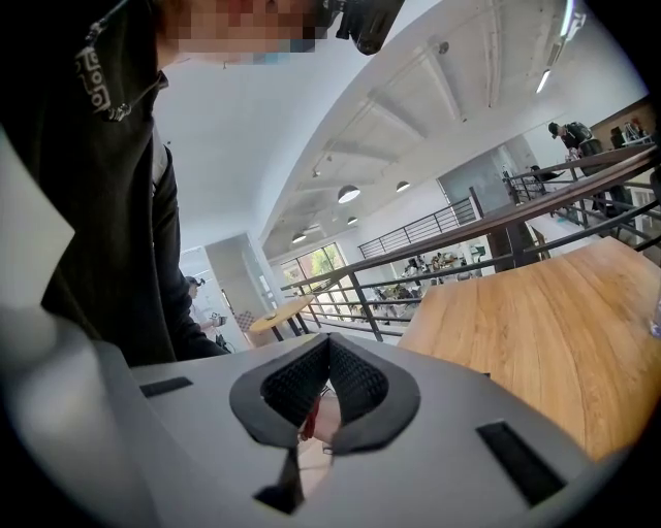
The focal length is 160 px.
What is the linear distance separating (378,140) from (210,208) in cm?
414.8

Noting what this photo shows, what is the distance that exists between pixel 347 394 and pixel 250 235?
308.2cm

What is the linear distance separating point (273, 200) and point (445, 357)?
7.143 feet

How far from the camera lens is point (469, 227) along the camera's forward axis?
636 mm

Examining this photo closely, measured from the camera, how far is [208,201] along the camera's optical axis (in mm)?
2288

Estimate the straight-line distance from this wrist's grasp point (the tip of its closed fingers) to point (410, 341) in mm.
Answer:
521

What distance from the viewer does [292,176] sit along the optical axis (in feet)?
4.886

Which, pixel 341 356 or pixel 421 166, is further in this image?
pixel 421 166

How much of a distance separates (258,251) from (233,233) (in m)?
0.554

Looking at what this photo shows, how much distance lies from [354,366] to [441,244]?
36.77 inches

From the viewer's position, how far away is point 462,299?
51.6 cm

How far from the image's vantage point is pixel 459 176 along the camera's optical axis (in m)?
3.754

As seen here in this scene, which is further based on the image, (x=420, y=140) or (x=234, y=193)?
(x=420, y=140)

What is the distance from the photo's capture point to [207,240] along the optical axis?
2227 millimetres

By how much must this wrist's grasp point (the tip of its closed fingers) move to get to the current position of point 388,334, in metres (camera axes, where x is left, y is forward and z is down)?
(-0.518, 1.186, 0.643)

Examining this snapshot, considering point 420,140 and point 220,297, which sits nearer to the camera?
point 220,297

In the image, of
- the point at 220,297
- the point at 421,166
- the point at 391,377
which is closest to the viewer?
the point at 391,377

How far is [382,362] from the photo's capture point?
69 mm

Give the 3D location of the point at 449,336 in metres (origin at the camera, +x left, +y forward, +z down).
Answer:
(-0.370, 0.394, 0.248)

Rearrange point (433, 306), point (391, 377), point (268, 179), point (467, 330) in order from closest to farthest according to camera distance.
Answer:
point (391, 377)
point (467, 330)
point (433, 306)
point (268, 179)

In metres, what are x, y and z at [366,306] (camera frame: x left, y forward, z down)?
(-0.306, 1.376, 0.445)

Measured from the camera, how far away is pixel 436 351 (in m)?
0.374

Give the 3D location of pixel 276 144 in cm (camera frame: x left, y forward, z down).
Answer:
(62.3, 144.7, -125.6)

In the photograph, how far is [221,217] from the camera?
2421 mm

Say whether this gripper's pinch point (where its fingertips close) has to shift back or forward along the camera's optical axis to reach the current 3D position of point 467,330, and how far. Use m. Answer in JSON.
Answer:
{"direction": "forward", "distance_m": 0.264}

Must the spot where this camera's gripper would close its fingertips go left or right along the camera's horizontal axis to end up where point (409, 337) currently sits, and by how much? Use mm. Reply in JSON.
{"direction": "right", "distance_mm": 285}

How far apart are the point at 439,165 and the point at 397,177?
4.888 feet
